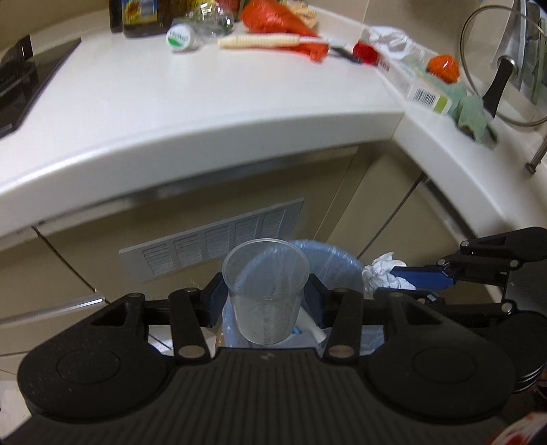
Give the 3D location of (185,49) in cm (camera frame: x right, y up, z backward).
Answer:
(-10.1, 20.8, -25.8)

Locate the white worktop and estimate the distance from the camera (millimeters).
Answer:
[205, 113], 165 millimeters

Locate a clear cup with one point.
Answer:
[265, 291]

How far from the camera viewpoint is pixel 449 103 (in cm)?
24.6

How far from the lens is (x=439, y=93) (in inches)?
9.51

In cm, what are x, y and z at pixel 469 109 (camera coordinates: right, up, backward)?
(25.5, 13.5, -22.4)

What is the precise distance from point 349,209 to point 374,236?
0.06 meters

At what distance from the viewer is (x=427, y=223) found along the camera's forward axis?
261 millimetres

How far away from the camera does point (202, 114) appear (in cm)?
16.3

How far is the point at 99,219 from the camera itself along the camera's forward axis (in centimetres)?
19.1

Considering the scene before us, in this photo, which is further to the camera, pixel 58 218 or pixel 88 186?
pixel 58 218

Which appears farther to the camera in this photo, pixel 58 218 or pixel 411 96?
pixel 411 96

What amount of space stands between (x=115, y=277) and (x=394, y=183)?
367 mm

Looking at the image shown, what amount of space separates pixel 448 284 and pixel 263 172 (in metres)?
0.19

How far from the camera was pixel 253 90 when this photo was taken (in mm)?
195

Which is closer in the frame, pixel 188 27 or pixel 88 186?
pixel 88 186

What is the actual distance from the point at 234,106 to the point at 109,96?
0.12 metres

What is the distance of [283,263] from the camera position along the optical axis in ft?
0.51

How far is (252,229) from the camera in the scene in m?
0.32
